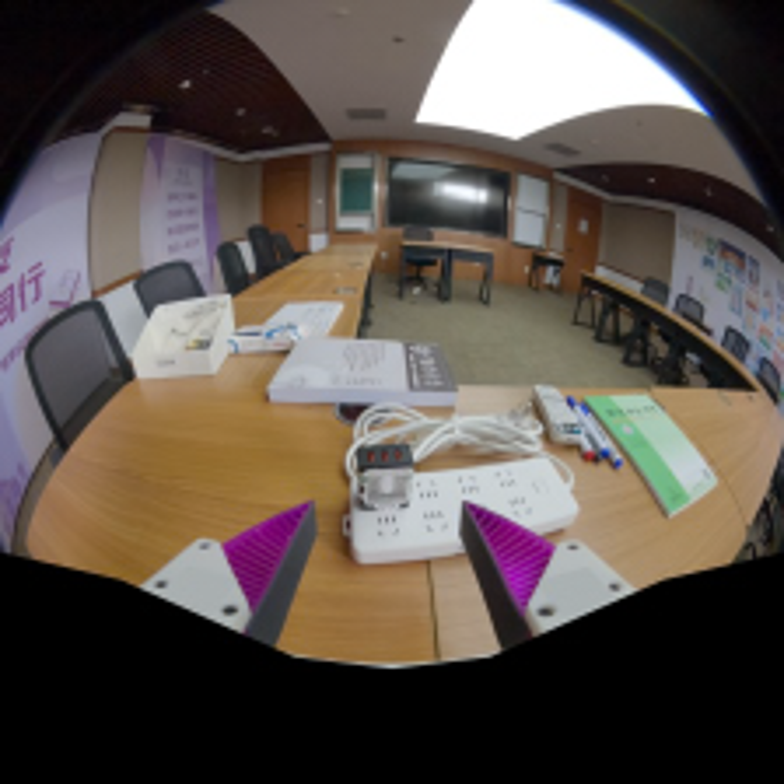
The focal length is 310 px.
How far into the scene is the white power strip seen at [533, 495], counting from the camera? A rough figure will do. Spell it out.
two hundred sixty-seven millimetres

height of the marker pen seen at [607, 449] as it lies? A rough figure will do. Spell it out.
sixteen millimetres

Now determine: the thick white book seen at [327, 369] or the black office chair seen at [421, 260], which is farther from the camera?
the black office chair

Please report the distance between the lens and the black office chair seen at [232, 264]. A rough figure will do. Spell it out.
one thousand six hundred thirty-four millimetres

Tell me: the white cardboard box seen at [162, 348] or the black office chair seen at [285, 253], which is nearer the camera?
the white cardboard box

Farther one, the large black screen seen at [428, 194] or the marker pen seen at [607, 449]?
the large black screen

